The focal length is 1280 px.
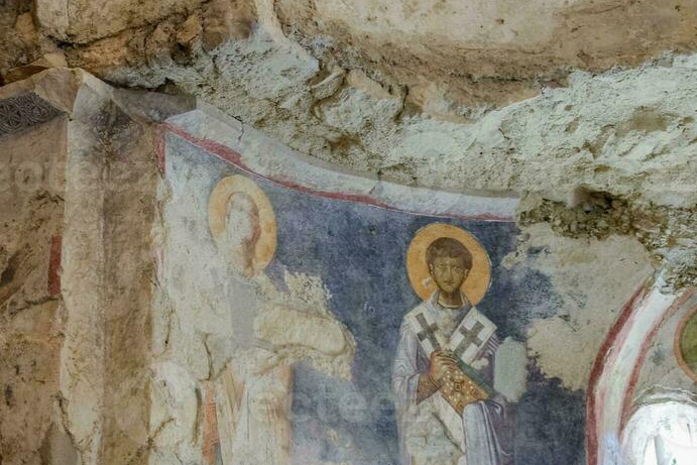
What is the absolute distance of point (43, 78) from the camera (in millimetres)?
4002

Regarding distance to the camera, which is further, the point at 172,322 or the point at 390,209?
the point at 390,209

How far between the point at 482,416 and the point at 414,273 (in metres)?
0.59

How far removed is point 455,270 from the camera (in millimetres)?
4985

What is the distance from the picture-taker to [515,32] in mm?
4271

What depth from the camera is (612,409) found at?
5.22 m

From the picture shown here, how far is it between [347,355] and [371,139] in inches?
30.8

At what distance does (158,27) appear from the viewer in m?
3.98

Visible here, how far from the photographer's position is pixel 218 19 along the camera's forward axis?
387 cm

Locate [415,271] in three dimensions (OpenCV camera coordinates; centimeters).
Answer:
(25, 15, 489)

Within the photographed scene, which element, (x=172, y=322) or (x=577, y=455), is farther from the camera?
(x=577, y=455)

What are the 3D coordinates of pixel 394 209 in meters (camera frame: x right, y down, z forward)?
(0.17, -0.09, 4.86)

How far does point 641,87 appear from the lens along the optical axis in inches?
168

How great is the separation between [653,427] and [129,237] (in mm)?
2501

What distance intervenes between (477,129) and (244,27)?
38.7 inches

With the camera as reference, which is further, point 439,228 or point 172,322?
point 439,228

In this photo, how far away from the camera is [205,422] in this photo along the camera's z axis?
4.03m

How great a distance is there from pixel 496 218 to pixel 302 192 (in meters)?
0.84

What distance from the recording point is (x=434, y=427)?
4.80 m

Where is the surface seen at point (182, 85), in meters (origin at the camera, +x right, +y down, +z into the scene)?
(-0.54, -0.48, 4.10)

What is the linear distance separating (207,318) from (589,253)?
5.44 ft
